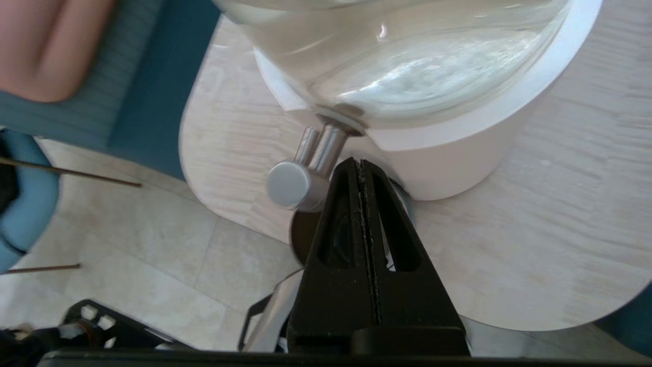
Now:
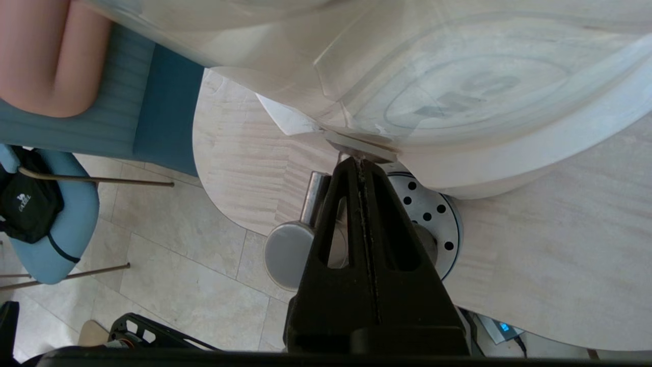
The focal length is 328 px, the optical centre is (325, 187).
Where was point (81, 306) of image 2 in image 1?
[16, 307]
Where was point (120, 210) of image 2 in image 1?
[78, 207]
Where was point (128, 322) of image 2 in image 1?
[84, 309]
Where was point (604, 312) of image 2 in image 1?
[521, 299]
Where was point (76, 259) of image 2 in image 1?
[23, 252]
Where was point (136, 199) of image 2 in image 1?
[98, 197]
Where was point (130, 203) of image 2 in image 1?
[90, 200]
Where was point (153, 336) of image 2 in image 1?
[109, 323]
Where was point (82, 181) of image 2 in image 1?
[44, 170]
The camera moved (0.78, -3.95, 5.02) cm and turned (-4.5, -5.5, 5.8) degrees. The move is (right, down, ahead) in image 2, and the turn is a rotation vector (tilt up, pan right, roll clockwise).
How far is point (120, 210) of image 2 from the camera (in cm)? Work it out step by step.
Match in image 1: (78, 207)
Lens distortion: small
With the camera's turn undone = (78, 207) rotated by (4.5, 5.5, -5.8) degrees = (127, 202)
Shift in y = 202 - 210 = -8 px, too small to triangulate
Estimated depth ~ 181.4 cm
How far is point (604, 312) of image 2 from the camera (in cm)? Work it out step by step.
Match in image 1: (521, 299)
Lens distortion: small
With the camera's turn undone = (521, 299) rotated by (4.5, 5.5, -5.8) degrees = (571, 255)
Shift in y = 255 - 312 = -57 px
Pixels from centre = 255 - 187 = 68 px
Depth = (focal length * move down - pixels from centre * move ahead) / shift = (328 * (-3.95) - 68 * 5.02) / (-57) = (-1295.6 - 341.36) / (-57) = -1636.96 / (-57) = 28.7 cm
